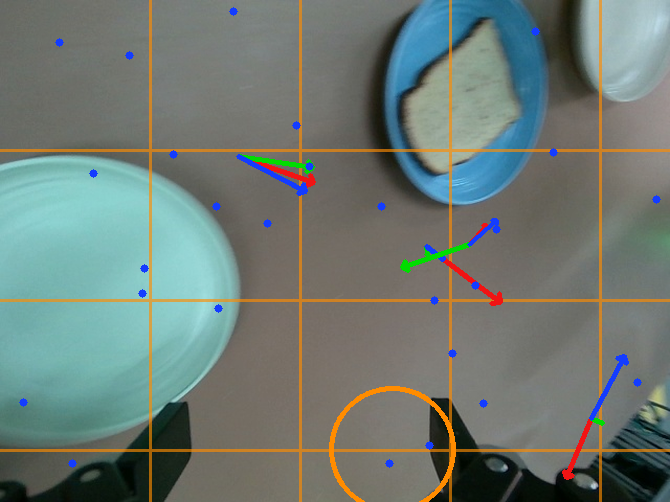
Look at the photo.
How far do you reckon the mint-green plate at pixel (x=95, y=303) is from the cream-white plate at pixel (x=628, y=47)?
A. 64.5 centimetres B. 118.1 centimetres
A.
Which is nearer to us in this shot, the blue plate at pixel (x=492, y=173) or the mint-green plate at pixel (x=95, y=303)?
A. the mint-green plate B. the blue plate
A.
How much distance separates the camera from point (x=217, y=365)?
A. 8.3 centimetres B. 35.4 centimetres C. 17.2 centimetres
B.
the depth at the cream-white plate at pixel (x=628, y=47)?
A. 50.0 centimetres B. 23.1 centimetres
A.
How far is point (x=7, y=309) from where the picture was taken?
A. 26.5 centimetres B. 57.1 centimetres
A.
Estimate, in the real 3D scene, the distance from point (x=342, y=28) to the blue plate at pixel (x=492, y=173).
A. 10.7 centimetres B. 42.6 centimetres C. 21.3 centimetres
C.
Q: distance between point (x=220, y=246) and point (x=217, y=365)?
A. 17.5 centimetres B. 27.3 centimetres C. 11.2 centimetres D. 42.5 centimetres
C.
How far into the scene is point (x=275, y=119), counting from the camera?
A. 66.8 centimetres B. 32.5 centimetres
B.
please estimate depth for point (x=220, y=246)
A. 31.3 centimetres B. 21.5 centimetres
A.
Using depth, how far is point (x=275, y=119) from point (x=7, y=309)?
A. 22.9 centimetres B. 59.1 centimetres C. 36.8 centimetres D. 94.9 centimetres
A.
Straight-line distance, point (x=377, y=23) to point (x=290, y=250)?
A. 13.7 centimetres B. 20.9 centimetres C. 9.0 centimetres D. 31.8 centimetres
B.
